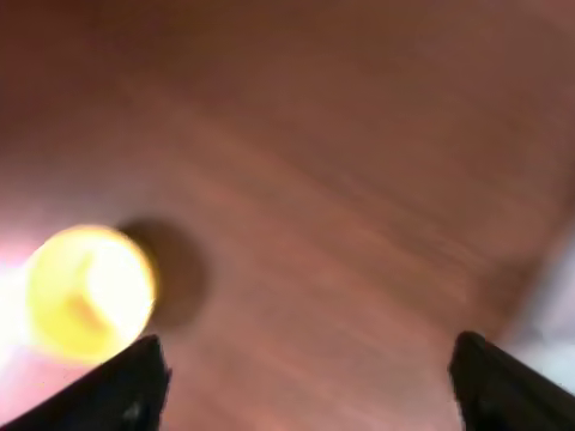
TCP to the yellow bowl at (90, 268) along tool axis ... 10 inches
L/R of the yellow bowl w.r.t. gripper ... left
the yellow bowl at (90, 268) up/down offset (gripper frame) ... 6 inches down
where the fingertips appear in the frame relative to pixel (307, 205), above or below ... below
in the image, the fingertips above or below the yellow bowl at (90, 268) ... below
